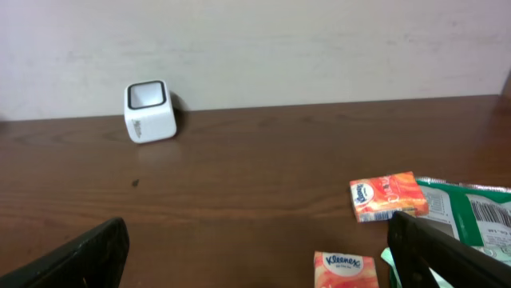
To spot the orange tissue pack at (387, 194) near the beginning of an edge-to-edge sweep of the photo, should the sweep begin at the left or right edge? right
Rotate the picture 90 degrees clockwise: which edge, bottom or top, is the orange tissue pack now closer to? bottom
